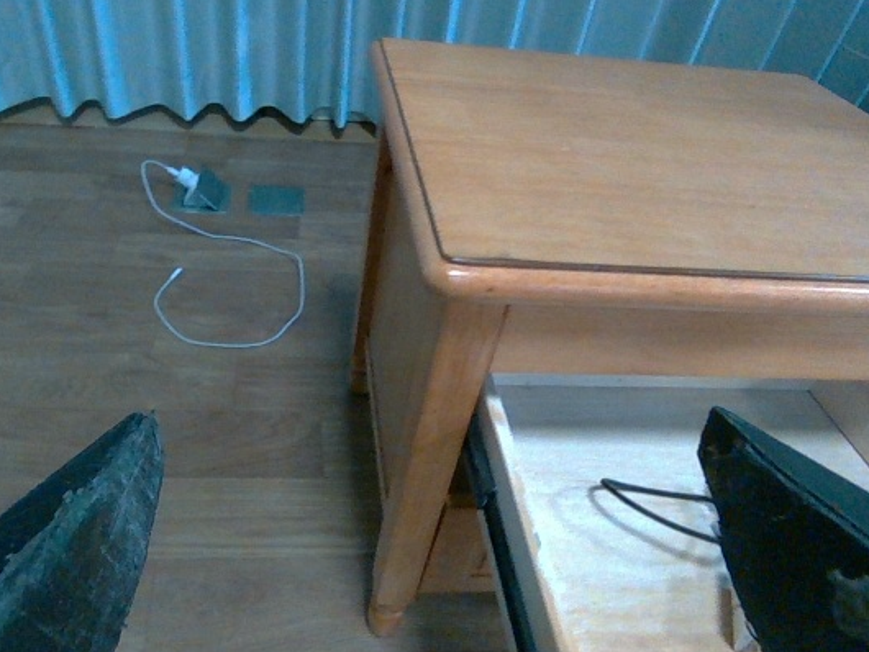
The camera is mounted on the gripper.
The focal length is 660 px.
Left or right of the claw is the drawer near column 617, row 603? Answer: right
How far above or below the gripper's pointing line does the drawer near column 617, row 603 sit in the in-hand camera? (in inches) A rough figure will do. Answer: down by 13
Tool tip moves 3 inches along its heading. Still short of the drawer near column 617, row 603 afterwards? Answer: yep
